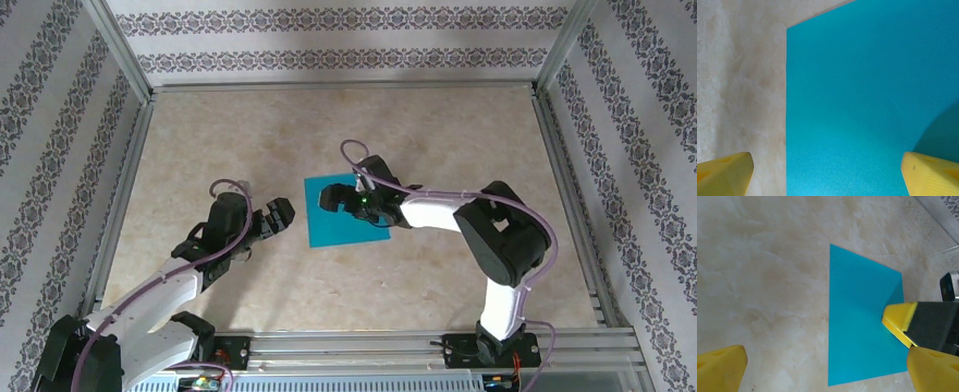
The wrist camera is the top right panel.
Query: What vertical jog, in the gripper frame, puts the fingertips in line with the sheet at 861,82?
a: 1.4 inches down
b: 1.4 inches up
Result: b
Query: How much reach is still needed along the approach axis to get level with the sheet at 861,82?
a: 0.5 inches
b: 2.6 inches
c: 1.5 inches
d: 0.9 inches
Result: c
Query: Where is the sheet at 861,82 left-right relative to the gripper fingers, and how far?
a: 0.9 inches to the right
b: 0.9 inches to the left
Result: a
